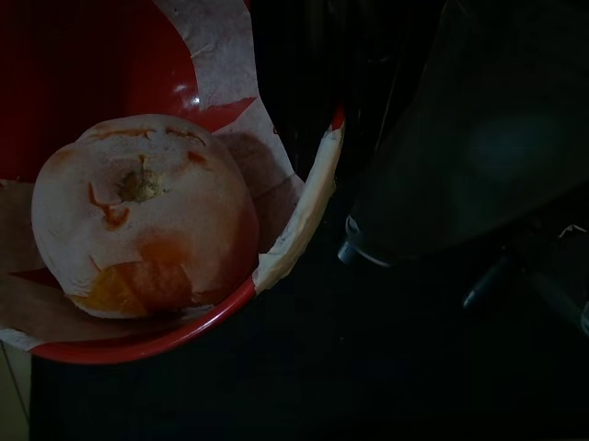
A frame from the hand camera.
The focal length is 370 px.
**Would a ruler show the pale orange-streaked fruit seen at (144, 215) as wider than 1.2 inches? Yes or no?**
yes

